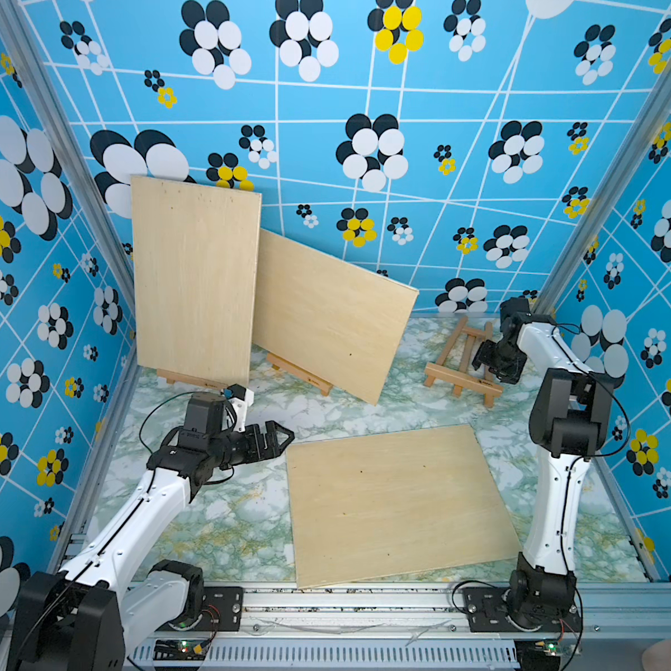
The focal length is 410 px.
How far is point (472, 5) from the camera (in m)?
0.716
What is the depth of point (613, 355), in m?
0.959
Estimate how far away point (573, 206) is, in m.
0.995
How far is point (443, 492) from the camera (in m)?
0.890
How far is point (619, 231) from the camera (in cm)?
94.2
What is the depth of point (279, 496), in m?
0.894
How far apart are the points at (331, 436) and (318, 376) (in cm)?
15.0
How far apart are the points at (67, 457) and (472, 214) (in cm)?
110.3
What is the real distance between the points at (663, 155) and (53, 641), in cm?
124.6
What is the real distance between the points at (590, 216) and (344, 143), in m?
0.617
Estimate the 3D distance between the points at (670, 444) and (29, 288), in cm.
127.5
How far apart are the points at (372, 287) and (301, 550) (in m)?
0.554
